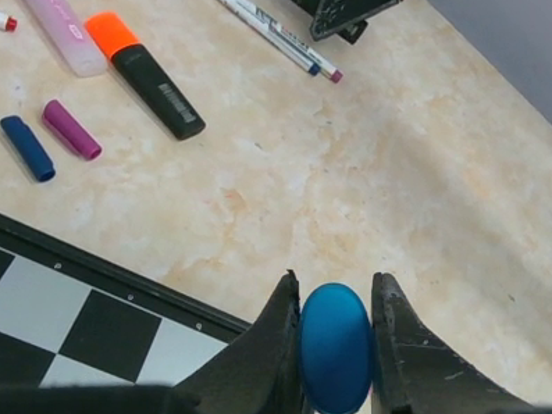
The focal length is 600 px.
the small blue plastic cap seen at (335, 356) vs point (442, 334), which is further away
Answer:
point (442, 334)
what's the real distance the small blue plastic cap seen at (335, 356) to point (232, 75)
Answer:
approx. 38.9 centimetres
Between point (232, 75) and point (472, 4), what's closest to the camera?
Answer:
point (232, 75)
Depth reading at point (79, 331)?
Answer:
approx. 27.7 centimetres
